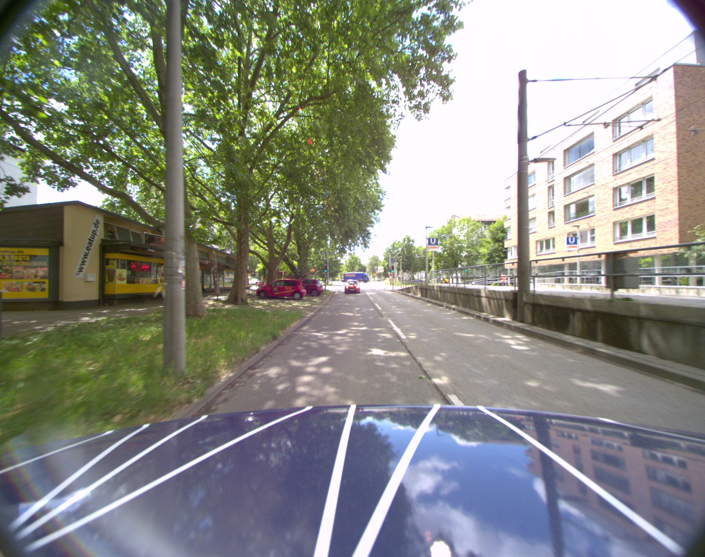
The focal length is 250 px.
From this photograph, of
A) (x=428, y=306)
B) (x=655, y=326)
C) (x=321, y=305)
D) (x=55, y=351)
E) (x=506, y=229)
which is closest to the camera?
(x=655, y=326)

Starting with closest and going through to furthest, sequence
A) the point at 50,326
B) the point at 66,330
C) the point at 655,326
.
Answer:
the point at 655,326
the point at 66,330
the point at 50,326

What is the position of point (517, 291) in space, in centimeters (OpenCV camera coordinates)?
(490, 30, 741)

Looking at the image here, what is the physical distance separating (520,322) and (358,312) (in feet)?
22.4

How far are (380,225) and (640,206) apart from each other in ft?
82.9

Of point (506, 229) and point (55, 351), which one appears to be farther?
point (506, 229)

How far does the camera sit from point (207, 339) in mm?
5881

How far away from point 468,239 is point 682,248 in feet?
113

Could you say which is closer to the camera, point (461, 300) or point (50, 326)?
point (50, 326)

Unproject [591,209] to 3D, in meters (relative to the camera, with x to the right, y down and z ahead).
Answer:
(23.14, -6.95, 24.14)

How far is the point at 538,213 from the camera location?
28.4 m

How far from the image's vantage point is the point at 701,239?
45.5 feet

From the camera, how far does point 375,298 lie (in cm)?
2024

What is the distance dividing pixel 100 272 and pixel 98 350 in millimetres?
9487

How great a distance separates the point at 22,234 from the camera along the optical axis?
9625 mm

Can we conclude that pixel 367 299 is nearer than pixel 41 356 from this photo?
No

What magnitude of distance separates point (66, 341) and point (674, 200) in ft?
98.7

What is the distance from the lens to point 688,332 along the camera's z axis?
3459 millimetres

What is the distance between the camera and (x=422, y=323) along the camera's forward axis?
882 centimetres

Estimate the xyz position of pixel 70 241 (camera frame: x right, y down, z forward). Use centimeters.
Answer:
(-1125, -158, 983)

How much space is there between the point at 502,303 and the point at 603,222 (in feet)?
70.9

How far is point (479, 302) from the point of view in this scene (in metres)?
9.44

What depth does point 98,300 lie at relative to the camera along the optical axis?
11.0 metres
